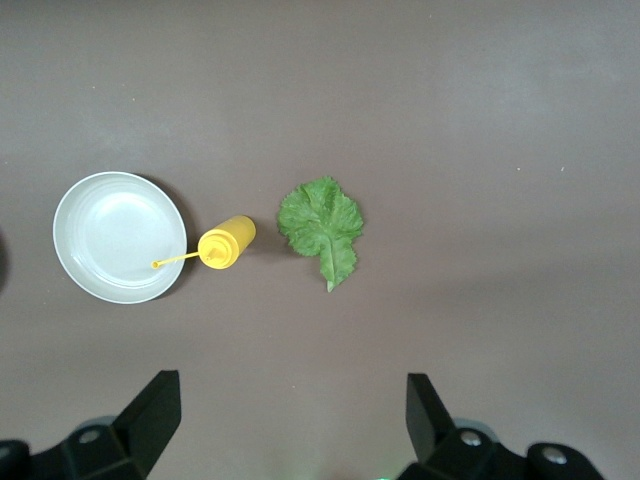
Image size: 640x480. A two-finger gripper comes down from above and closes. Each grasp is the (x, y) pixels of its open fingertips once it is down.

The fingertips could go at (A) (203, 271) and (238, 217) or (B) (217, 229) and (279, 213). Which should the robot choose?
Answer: A

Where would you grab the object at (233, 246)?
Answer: [[205, 224], [240, 267]]

